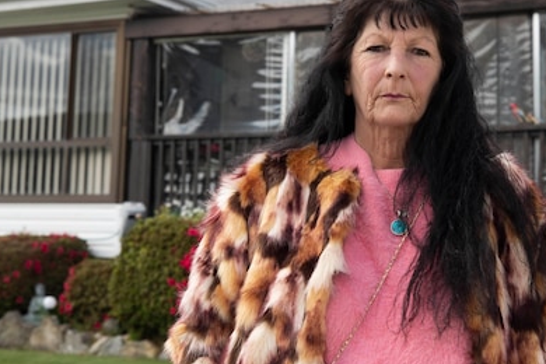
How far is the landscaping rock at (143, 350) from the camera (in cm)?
798.8
